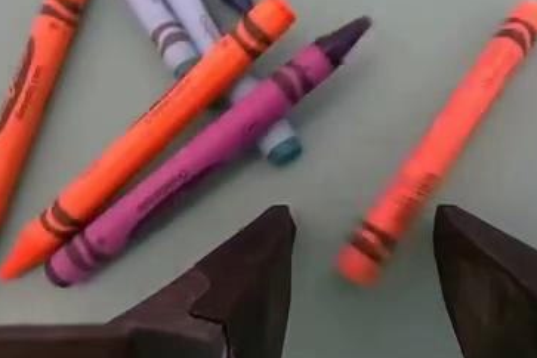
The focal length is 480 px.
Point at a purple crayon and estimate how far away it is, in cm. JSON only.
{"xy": [267, 104], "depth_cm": 10.7}
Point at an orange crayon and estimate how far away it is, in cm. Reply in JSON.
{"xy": [267, 21], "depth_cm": 10.9}
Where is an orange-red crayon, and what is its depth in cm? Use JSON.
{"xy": [389, 218], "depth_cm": 10.8}
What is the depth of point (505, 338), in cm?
7.4
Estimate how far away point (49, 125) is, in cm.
12.2
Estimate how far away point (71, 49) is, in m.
0.127
